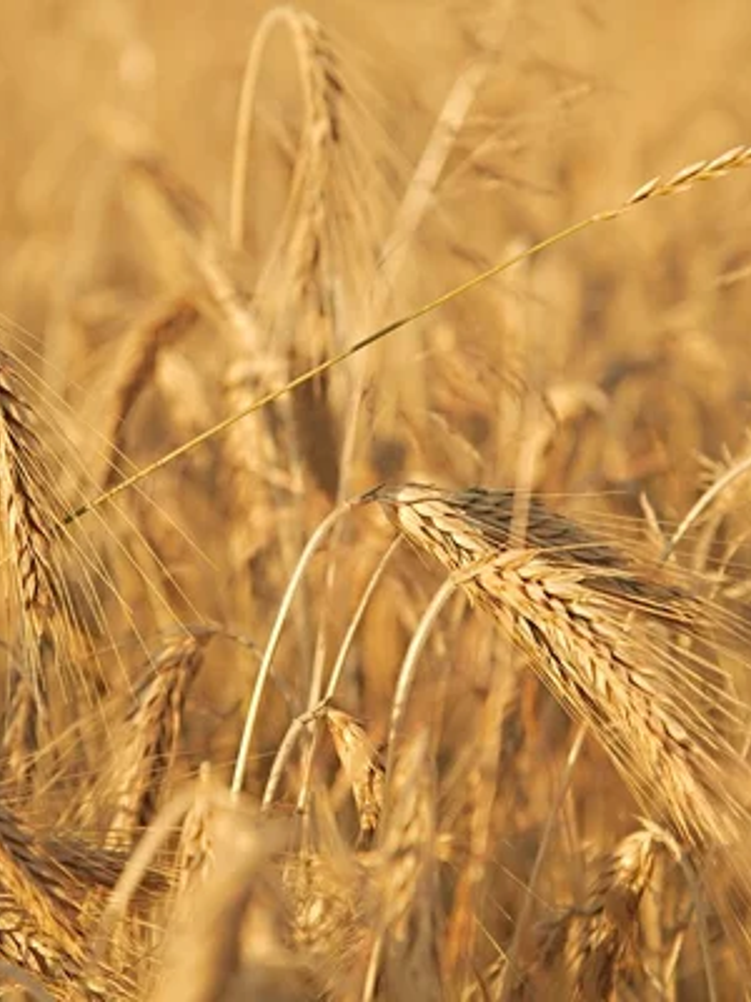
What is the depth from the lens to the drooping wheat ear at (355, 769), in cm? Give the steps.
Edges: (329, 706), (372, 838)
Actual span parallel to the image plane ~ 3.1 cm
Span in the image = sqrt((372 - 329)**2 + (838 - 706)**2) = 139 px
Focal length ~ 3920 px
Depth = focal length * actual span / span in the image = 3920 * 3.1 / 139 = 87.4 cm
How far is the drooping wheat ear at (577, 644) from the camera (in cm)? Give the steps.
Edges: (409, 483), (730, 841)
Actual span parallel to the image plane ~ 10.6 cm
Span in the image = sqrt((730 - 409)**2 + (841 - 483)**2) = 481 px
Depth = focal length * actual span / span in the image = 3920 * 10.6 / 481 = 86.4 cm
